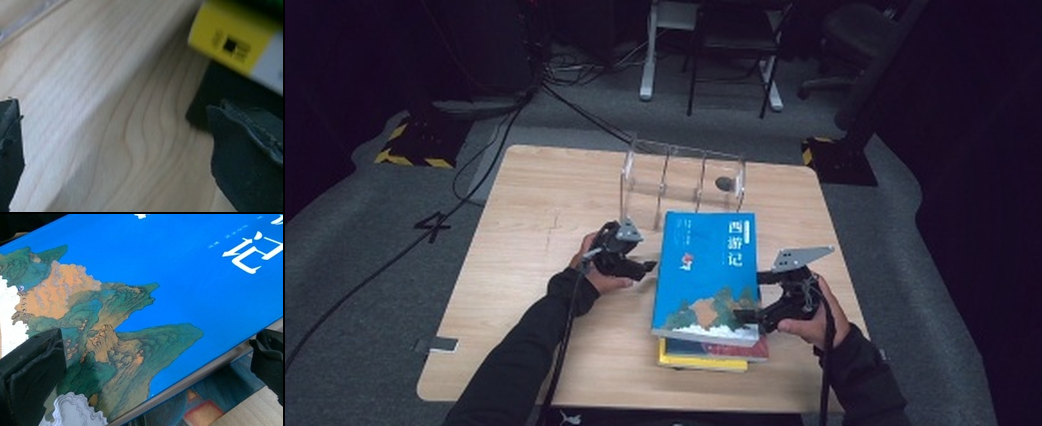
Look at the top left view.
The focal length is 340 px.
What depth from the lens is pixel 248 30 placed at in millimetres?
94

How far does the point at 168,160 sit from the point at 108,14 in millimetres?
82

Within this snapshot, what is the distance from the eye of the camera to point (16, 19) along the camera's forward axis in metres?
0.162

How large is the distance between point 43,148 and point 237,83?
2.89 inches

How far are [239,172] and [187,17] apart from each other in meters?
0.105

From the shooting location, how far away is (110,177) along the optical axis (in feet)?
0.402

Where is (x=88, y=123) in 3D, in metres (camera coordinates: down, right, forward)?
(0.007, -0.022, 0.134)

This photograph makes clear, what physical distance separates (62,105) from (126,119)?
0.028 metres

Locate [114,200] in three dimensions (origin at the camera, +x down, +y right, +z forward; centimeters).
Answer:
(3.4, -1.0, 11.8)

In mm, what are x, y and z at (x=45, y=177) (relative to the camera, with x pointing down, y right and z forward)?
(27, -36, 120)

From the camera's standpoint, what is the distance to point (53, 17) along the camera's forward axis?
165 millimetres

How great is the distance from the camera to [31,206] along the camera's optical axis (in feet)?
0.371

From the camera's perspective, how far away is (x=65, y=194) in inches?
4.62

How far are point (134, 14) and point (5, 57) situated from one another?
0.219ft

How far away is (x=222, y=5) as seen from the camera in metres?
0.096

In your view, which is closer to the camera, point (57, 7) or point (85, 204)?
point (85, 204)

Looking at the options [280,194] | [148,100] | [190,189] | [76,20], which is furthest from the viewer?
[76,20]

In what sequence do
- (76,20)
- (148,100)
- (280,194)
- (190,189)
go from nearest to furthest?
(280,194), (190,189), (148,100), (76,20)

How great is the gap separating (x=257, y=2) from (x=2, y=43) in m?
0.112

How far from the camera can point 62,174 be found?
12.1cm

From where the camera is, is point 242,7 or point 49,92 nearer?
point 242,7

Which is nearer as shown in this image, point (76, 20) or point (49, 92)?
point (49, 92)

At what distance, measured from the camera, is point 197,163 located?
0.130 m
